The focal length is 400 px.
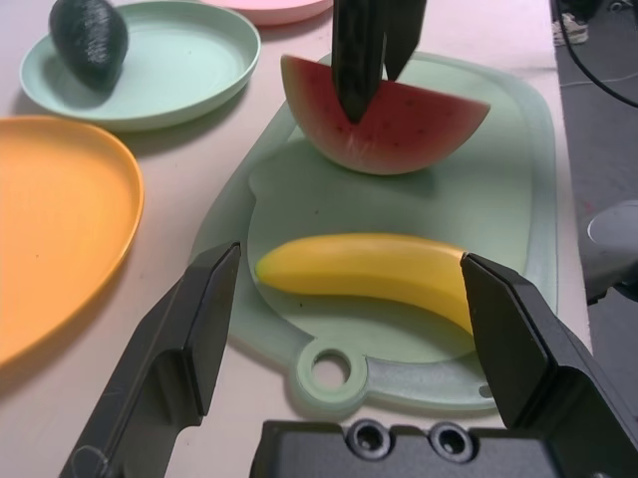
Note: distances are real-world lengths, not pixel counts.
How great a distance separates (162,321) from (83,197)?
8.86 inches

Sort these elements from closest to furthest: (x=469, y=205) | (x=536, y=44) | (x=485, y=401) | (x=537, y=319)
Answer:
(x=537, y=319) → (x=485, y=401) → (x=469, y=205) → (x=536, y=44)

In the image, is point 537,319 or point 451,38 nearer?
point 537,319

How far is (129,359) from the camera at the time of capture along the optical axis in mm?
76

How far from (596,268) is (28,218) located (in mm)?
522

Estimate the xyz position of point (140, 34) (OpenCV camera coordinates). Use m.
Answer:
(-0.176, -0.205, 0.384)

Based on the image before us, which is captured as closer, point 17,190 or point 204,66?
point 17,190

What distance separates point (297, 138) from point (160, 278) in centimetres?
14.6

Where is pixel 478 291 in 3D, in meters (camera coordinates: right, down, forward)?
(0.046, 0.014, 0.114)

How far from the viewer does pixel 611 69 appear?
1827 mm

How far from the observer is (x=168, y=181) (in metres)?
0.278

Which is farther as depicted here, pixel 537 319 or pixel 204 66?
pixel 204 66

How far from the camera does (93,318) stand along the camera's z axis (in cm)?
21.5

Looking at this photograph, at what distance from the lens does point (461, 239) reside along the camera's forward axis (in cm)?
24.4

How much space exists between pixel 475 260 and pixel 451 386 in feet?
0.317

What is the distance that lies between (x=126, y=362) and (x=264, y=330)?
0.443 ft

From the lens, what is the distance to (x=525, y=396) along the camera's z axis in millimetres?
86

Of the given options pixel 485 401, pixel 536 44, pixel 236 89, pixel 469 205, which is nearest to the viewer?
pixel 485 401

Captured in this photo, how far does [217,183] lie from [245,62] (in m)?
0.146

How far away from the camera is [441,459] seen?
0.057 metres

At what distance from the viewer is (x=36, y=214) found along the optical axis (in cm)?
25.8

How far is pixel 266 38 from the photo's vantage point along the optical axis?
15.84 inches

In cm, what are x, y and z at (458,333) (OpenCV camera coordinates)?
(7.2, 4.7, 20.3)
